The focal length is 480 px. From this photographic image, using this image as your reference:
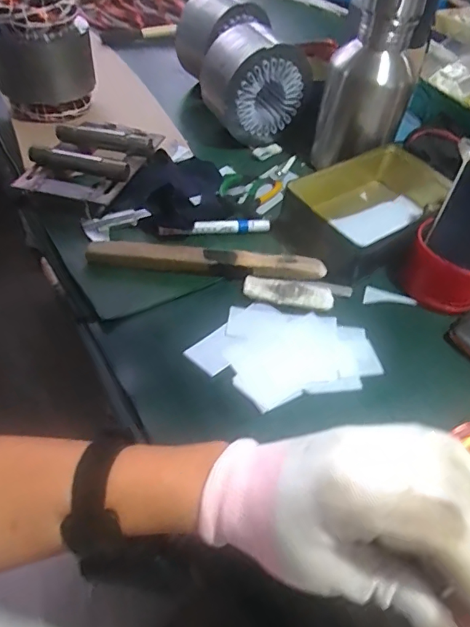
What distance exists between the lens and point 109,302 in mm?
532

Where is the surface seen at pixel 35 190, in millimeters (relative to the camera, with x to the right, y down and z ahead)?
(-259, -159, 620)

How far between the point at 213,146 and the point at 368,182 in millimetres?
308

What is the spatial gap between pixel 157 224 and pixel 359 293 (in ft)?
0.887

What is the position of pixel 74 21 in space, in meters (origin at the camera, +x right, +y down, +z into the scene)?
(-0.246, -0.447, 0.734)

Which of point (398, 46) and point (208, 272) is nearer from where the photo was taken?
point (208, 272)

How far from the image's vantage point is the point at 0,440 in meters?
0.307

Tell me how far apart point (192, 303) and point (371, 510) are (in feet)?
1.212

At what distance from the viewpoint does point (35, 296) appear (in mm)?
1840

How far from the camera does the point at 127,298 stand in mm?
539

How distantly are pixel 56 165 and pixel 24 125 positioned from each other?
0.746 ft

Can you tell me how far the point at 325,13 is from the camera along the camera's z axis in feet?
4.806

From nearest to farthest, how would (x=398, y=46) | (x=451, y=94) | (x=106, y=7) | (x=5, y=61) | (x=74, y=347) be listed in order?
1. (x=398, y=46)
2. (x=5, y=61)
3. (x=451, y=94)
4. (x=106, y=7)
5. (x=74, y=347)

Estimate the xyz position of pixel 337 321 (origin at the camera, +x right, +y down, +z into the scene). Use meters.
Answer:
(0.117, 0.009, 0.546)

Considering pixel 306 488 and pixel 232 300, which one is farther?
pixel 232 300

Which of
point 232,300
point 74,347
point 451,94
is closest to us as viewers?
point 232,300

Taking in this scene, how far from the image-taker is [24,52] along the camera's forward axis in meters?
0.712

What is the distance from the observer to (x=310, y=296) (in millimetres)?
559

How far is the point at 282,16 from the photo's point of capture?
4.700 ft

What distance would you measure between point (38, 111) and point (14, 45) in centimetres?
10.0

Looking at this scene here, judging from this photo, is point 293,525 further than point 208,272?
No

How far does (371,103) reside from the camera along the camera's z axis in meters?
0.692

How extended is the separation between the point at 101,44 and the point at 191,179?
586 millimetres
